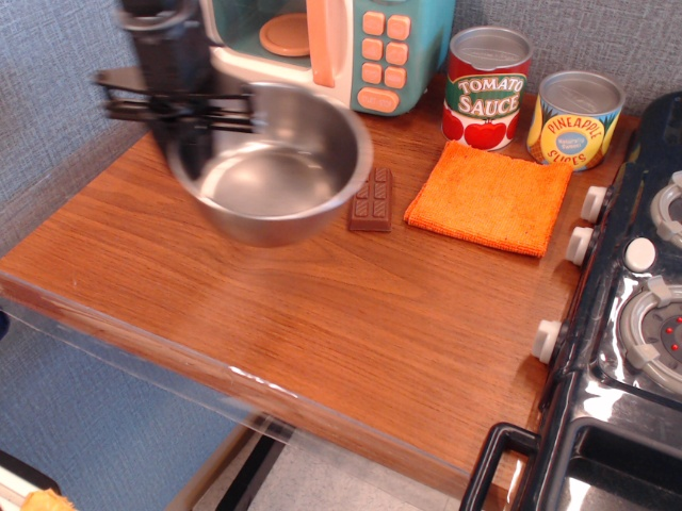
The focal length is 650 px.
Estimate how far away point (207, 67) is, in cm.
37.6
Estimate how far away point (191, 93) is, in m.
0.36
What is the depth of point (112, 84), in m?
0.38
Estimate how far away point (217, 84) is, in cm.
37.1
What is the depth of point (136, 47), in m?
0.35
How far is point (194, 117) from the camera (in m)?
0.39
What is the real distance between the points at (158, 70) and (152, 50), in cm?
1.2
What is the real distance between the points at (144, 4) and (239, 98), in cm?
6.7
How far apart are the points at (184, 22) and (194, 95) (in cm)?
4.2
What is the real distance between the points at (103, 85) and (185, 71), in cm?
6.2
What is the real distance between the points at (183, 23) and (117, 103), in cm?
8.5
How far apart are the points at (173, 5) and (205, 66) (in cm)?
4.8
